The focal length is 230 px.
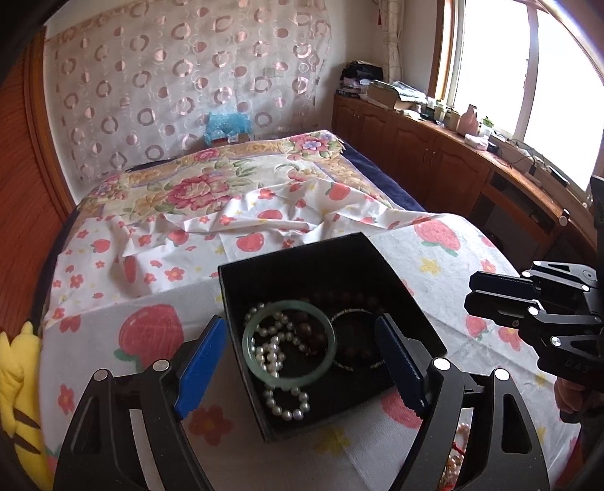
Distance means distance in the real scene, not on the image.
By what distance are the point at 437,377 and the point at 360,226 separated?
0.555 meters

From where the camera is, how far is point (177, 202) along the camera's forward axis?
31.43 inches

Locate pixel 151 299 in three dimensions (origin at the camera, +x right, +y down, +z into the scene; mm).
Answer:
(-158, 45, 205)

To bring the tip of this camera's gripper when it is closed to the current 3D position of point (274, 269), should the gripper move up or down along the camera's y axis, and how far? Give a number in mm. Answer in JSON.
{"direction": "up", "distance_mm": 24}

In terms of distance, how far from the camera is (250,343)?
0.168 meters

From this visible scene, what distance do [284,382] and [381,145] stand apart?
176.8 centimetres

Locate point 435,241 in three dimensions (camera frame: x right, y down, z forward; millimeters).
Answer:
(190, -22, 291)

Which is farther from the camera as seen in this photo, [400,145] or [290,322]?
[400,145]

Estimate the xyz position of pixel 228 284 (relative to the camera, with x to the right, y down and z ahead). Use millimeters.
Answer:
(-57, 21, 174)

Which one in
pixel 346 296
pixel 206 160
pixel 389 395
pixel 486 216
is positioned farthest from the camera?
pixel 486 216

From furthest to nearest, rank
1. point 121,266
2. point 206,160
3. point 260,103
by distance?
point 260,103, point 206,160, point 121,266

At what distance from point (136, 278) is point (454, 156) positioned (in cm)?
152.2

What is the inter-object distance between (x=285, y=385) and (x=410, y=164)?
157.4 centimetres

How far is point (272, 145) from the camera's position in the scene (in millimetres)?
1137

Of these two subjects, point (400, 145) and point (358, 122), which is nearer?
point (400, 145)

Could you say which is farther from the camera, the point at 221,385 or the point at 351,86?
the point at 351,86

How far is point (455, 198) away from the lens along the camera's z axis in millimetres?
1117

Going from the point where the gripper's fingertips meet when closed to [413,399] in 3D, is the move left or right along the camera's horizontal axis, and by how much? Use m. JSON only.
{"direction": "right", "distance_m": 0.040}

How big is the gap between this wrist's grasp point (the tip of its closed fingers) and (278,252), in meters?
0.065

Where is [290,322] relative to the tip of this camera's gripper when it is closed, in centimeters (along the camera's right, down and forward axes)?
(-0.9, 2.1, 5.9)

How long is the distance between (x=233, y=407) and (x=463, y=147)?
1413mm

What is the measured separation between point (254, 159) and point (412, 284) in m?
1.013

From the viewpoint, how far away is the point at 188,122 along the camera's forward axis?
1446 mm

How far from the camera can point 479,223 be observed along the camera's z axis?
3.880ft

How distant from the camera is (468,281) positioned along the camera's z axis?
24.1cm

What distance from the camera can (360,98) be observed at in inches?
61.93

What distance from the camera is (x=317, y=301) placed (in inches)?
8.16
